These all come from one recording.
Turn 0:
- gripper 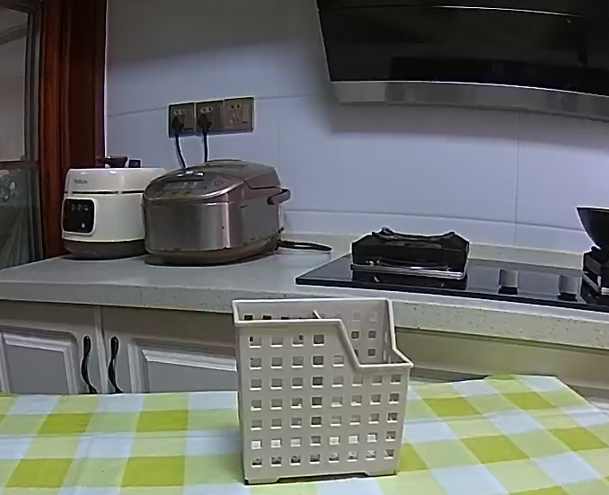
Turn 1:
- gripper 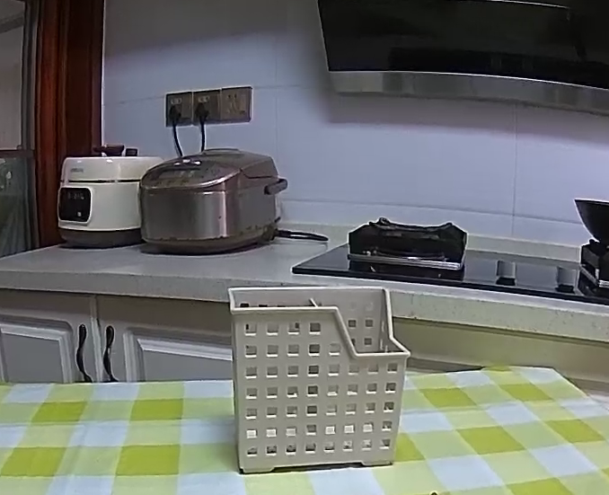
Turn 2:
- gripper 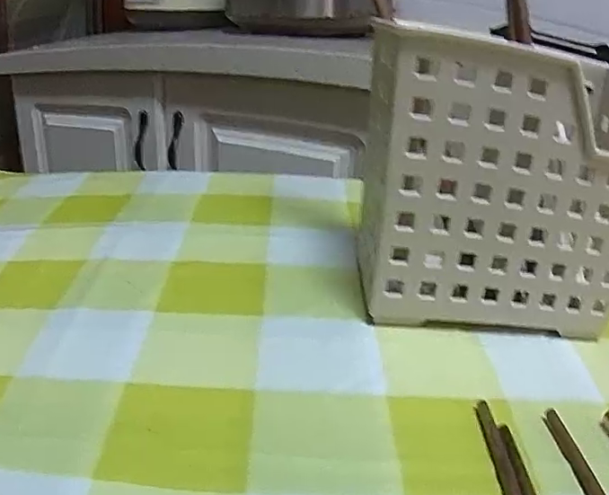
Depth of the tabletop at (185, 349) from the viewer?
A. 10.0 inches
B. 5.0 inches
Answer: A
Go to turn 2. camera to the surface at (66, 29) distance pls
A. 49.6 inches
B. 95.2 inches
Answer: A
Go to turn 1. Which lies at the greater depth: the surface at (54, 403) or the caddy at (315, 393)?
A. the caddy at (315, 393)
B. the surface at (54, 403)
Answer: B
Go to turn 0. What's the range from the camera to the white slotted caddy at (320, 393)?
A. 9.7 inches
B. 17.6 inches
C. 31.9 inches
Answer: B
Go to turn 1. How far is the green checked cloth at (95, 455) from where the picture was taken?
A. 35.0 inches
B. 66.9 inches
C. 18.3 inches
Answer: C
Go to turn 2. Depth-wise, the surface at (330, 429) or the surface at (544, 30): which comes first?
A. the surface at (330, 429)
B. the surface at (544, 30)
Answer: A
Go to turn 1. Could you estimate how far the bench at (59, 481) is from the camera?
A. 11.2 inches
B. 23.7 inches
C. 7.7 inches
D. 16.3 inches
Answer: D
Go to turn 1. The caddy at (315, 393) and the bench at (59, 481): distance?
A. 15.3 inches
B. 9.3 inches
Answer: B
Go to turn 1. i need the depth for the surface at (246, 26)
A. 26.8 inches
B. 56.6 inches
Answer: B
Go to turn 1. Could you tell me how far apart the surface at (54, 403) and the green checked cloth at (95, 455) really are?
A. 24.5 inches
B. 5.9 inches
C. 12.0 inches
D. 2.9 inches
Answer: B
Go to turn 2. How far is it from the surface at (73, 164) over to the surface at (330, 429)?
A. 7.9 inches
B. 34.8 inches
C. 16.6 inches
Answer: B
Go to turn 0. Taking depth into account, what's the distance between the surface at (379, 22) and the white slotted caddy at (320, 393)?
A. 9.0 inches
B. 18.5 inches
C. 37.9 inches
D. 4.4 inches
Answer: C
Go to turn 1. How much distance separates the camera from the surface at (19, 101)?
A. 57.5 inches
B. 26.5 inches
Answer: A
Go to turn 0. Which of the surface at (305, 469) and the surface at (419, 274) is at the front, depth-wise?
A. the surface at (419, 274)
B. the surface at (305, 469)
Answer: B
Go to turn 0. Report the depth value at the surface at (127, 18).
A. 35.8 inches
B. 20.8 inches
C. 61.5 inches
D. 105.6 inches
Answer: C
